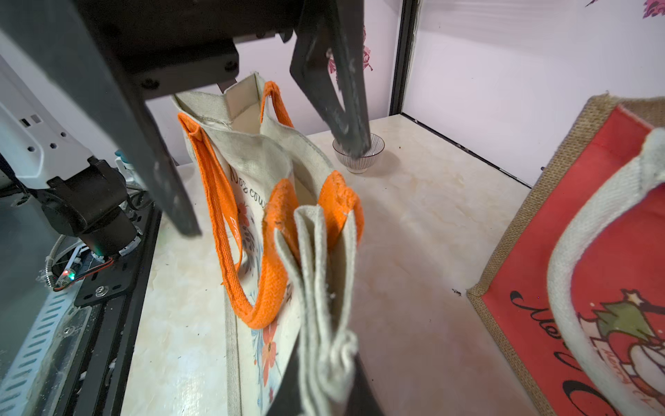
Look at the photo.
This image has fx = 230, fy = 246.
forward reach from the fingertips to the bag at (x=287, y=250)	12 millimeters
horizontal and vertical TCP correction for the bag at (x=287, y=250)	15 millimeters to the left / 29 millimeters up
